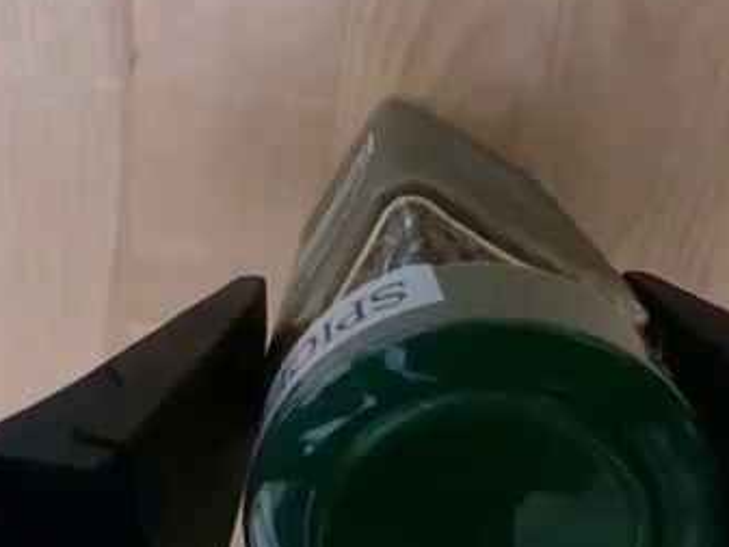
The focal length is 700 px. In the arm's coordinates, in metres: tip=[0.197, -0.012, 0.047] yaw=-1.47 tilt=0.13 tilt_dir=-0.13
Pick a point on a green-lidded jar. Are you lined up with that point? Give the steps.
Green-lidded jar: pixel (481, 366)
Where the gripper would land: (437, 318)
Error right in the picture ≈ -0.002 m
Error up in the picture ≈ 0.014 m, ignoring height (the point only appears below the landing spot because of the viewpoint)
Picture right, in the arm's axes = (cos(yaw), sin(yaw)) = (cos(-1.47), sin(-1.47)) = (0.101, -0.995)
Picture up, in the arm's axes = (-sin(yaw), cos(yaw)) = (0.995, 0.101)
Move = error right * picture right + error up * picture up = -0.002 * (0.101, -0.995) + 0.014 * (0.995, 0.101) = (0.014, 0.003) m
Goal = tip + move = (0.197, -0.012) + (0.014, 0.003) = (0.211, -0.009) m
Distance to move = sqrt(0.014^2 + 0.003^2) = 0.014 m
Lined up (within 0.02 m)? 0.014 < 0.02, so yes
